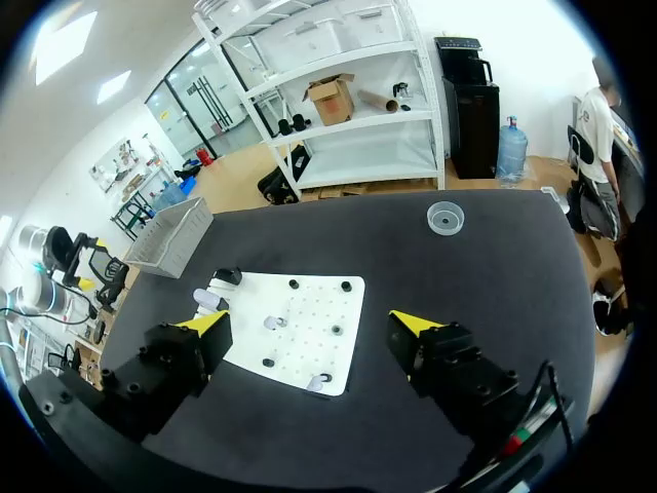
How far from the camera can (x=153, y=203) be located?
243.7 centimetres

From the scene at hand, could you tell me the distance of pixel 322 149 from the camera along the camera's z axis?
1967 millimetres

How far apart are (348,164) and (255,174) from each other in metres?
1.420

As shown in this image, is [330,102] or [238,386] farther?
[330,102]

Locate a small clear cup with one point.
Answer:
(443,217)

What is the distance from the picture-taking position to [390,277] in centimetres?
27.7

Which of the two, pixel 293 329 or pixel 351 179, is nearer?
pixel 293 329

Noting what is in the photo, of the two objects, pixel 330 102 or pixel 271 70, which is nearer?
pixel 330 102

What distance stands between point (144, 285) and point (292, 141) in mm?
1238

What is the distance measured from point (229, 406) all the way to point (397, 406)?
8.88 inches

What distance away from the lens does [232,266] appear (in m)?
0.416

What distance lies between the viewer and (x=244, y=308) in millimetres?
324

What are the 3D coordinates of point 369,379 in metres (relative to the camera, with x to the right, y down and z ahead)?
(0.060, 0.157, 0.202)

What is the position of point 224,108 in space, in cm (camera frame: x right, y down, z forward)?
(-159.9, -230.0, 305.3)

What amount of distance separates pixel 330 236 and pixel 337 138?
172.8cm

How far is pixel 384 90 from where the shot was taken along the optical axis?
1286 millimetres

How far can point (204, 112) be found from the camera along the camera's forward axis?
3128 millimetres

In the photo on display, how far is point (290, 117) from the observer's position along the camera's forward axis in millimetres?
1631
